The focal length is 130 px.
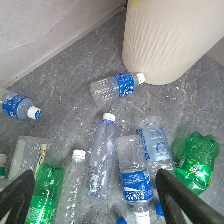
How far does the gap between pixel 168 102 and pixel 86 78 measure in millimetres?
269

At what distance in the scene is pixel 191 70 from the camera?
1.509 ft

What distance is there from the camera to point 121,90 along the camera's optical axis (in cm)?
35.1

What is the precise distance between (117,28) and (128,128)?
394mm

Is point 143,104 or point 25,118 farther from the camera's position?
point 143,104

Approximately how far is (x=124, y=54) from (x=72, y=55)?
0.617 ft

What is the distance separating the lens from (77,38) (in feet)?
1.559

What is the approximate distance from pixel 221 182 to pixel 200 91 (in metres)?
0.234

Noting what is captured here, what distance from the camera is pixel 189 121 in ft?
1.288

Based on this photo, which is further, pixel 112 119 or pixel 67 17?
pixel 67 17

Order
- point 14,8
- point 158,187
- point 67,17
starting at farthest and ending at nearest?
point 67,17
point 14,8
point 158,187

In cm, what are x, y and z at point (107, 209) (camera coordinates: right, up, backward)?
(-1.2, -20.9, -29.8)

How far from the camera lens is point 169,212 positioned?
88mm

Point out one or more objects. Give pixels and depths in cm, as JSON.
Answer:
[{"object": "green bottle", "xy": [44, 191], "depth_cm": 25.0}, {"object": "blue-labelled bottle", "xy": [135, 184], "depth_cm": 26.7}]

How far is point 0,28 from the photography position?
29.1 centimetres

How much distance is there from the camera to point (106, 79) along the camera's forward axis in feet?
1.152

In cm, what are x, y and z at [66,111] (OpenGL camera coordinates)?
(-14.0, 0.2, -36.8)

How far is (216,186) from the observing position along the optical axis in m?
0.341
